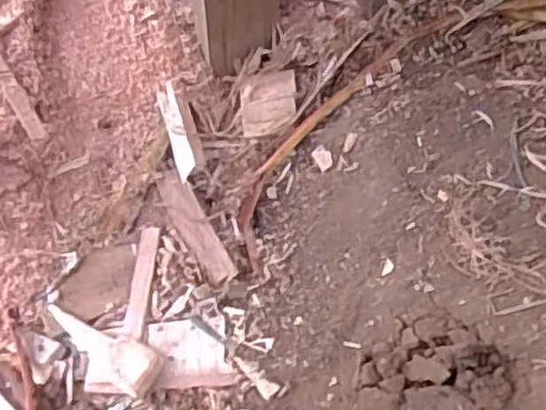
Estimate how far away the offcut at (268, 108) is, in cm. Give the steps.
Endpoints: (267, 69), (267, 137)
Real size ≈ 9.1 cm
Apparent size = 137 − 69 = 68 px
Focal length ≈ 700 px
Depth = focal length × real size / apparent size = 700 × 9.1 / 68 = 93.7 cm
